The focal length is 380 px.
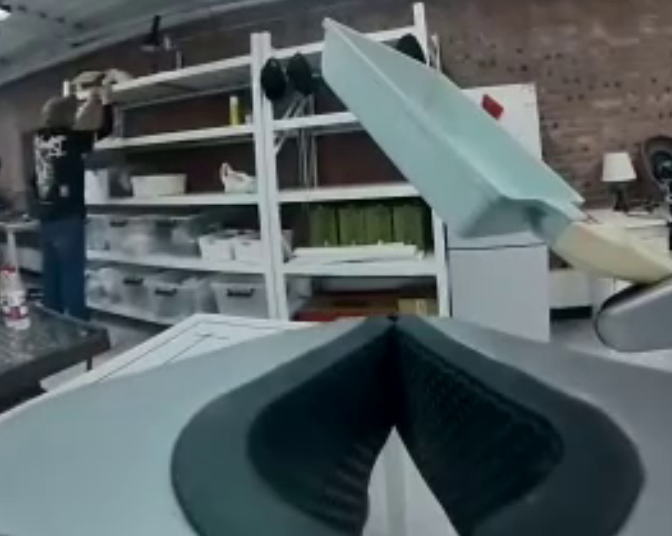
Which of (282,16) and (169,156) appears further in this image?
(169,156)

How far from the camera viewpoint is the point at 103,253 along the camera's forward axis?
9.670ft

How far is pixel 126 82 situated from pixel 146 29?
3.403ft

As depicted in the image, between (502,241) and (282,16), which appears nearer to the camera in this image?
(502,241)

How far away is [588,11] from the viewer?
5.885 feet

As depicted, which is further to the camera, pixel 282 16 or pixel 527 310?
pixel 282 16

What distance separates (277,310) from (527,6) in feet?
8.356

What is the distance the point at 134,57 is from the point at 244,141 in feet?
5.358

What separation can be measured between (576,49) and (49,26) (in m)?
5.161

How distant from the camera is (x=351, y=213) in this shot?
7.760 feet

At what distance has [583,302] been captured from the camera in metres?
2.436

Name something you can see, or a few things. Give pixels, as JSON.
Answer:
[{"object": "pan", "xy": [445, 134]}]

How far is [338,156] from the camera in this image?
2665mm

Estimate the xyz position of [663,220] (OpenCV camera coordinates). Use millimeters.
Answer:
(1708, -128, 1637)

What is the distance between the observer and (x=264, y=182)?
7.237 ft

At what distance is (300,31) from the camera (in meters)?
2.516

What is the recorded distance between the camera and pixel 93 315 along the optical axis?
3337mm

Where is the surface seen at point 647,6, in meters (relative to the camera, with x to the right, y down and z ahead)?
(2.088, -1.591, 1.638)
